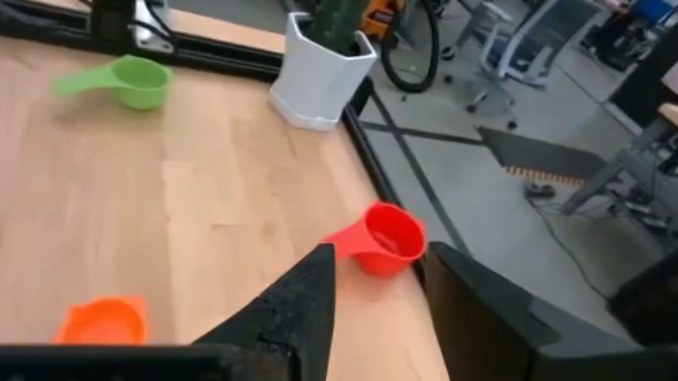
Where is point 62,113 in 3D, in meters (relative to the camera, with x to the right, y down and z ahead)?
(-0.325, -0.090, 0.489)

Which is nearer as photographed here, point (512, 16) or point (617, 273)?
point (617, 273)

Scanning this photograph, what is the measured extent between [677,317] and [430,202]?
49.32 inches

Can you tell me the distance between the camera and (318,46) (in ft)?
1.87

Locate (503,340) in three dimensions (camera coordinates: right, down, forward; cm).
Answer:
(2.6, 2.3, 6.5)

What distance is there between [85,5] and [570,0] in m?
3.15

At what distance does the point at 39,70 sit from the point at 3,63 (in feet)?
0.12

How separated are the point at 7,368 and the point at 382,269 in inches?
18.89

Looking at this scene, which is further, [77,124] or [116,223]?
[77,124]

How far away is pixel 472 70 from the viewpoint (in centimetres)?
382.2

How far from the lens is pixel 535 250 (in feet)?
7.60

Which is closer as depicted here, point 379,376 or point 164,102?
point 379,376

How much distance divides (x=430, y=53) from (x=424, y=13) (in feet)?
1.33

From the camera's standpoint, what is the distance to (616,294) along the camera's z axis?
2222 mm

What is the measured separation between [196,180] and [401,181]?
1832 mm

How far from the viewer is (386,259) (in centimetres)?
48.3

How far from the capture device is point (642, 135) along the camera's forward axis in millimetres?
2411

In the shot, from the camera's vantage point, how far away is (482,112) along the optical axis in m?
3.40

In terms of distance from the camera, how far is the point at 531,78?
324.0cm

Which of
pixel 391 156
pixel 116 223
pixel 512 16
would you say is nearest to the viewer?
pixel 116 223

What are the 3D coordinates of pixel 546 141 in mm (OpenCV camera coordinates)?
(1726, -411, 3474)

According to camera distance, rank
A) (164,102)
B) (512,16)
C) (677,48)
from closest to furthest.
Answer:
1. (164,102)
2. (512,16)
3. (677,48)

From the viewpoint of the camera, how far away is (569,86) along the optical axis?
15.920 ft
